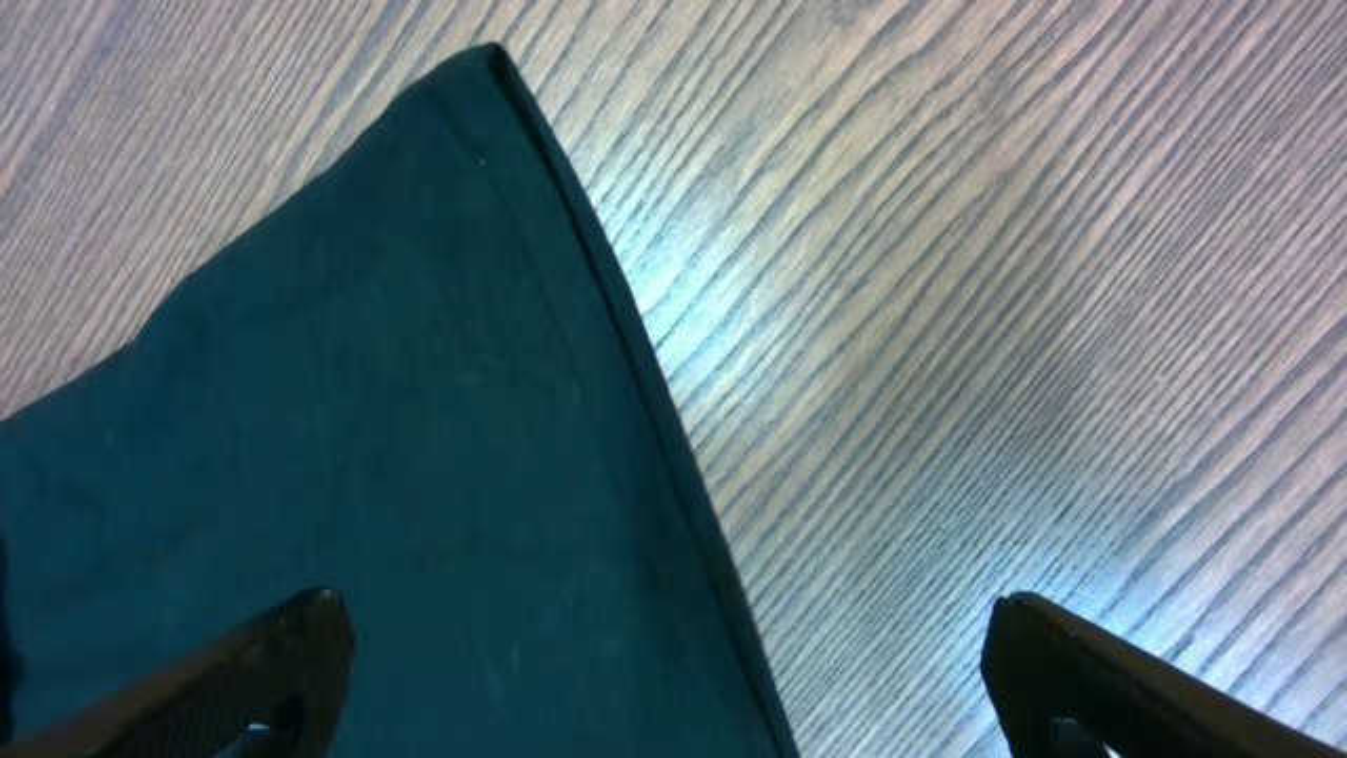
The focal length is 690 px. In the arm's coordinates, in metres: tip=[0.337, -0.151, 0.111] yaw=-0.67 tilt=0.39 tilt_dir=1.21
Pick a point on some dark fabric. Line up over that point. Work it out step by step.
Dark fabric: at (375, 422)
Spot straight below the gripper: (716, 467)
Gap right in the image ≈ -0.114 m
Gap up in the image ≈ 0.012 m
Image right, in the arm's axes = (cos(yaw), sin(yaw)) = (cos(-0.67), sin(-0.67)) = (0.784, -0.621)
Image up, in the arm's axes = (-sin(yaw), cos(yaw)) = (0.621, 0.784)
Move = gap right × image right + gap up × image up = -0.114 × (0.784, -0.621) + 0.012 × (0.621, 0.784) = (-0.082, 0.080) m
Goal = tip + move = (0.337, -0.151) + (-0.082, 0.080) = (0.255, -0.071) m
Length of the move = √((-0.082)² + 0.080²) = 0.115 m
Already lined up (within 0.02 m)? 0.115 ≥ 0.02, so no
